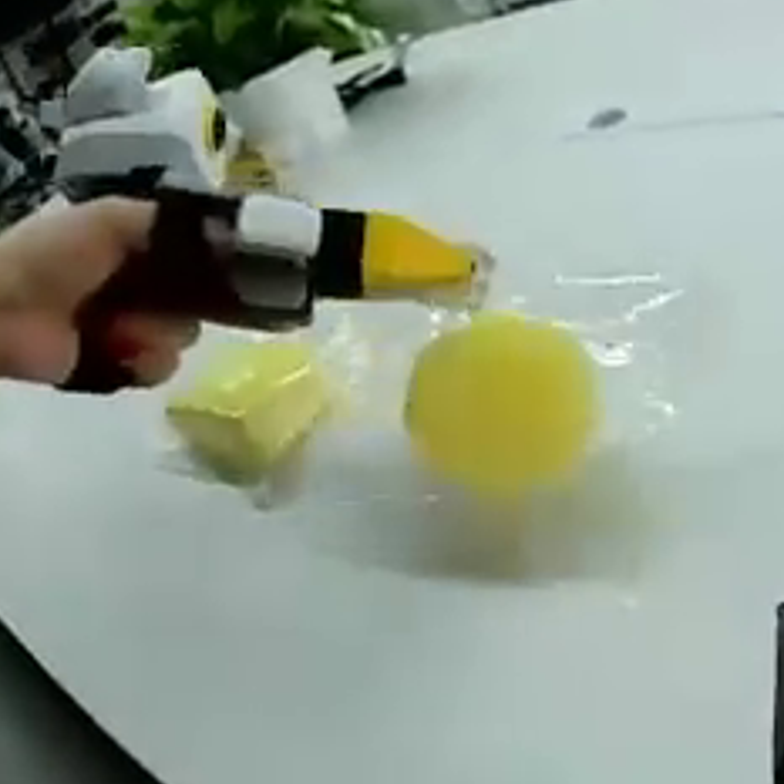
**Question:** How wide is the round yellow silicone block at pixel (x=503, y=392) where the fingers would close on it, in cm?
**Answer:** 7.6 cm

